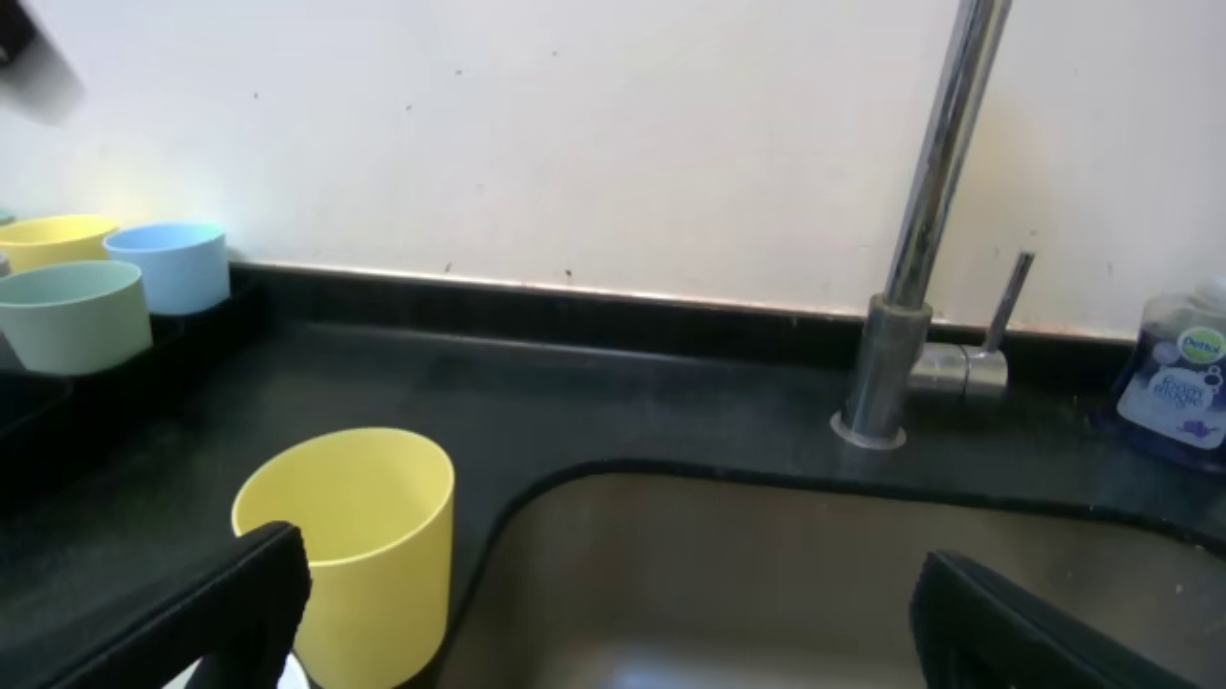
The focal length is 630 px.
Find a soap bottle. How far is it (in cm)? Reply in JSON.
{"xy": [1169, 391], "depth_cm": 40.1}
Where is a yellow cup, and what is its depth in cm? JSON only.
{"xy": [359, 485], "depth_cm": 26.1}
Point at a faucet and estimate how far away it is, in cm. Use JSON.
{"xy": [905, 364], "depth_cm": 37.9}
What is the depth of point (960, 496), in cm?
36.5
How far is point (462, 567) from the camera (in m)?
0.299
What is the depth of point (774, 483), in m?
0.371
